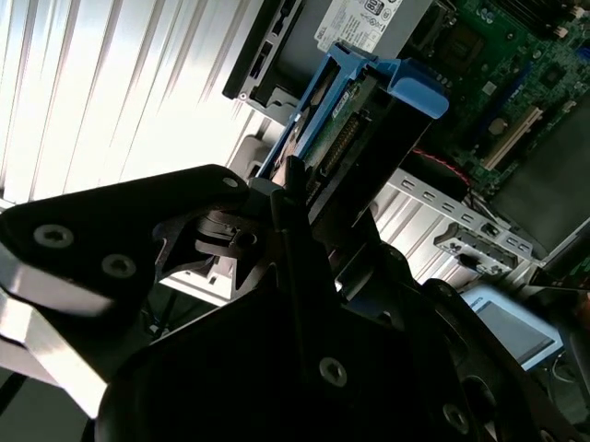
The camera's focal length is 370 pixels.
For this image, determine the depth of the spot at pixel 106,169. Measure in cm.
About 48.4cm.
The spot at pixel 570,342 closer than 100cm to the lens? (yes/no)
Yes.
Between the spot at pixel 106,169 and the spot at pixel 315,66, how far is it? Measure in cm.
About 34.5cm.
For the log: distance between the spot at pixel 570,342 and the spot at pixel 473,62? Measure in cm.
About 44.8cm.
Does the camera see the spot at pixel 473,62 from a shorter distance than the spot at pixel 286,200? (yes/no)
No.
